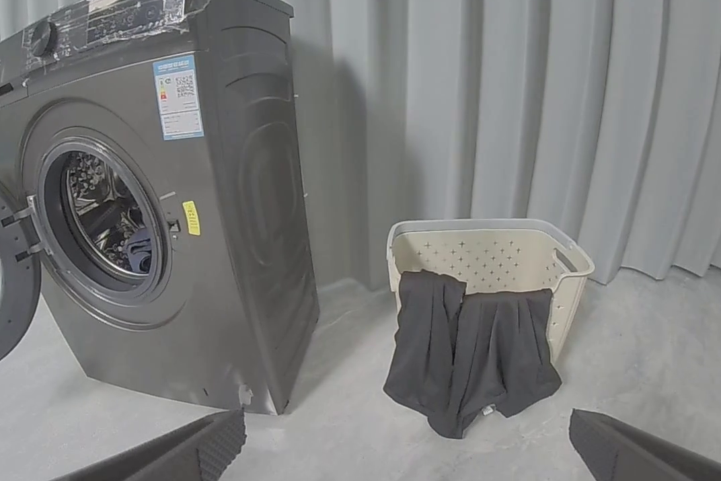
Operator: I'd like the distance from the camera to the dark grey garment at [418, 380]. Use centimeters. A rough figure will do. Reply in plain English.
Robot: The z-distance from the camera to the dark grey garment at [418, 380] is 54cm.
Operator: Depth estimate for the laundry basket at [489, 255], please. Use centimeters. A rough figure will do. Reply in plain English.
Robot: Along the camera's viewing axis, the laundry basket at [489, 255] is 82cm out.
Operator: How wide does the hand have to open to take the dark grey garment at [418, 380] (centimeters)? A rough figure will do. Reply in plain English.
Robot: In reality, the dark grey garment at [418, 380] is 9cm wide.
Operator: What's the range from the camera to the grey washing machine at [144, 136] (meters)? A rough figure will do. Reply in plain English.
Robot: Along the camera's viewing axis, the grey washing machine at [144, 136] is 0.43m out.
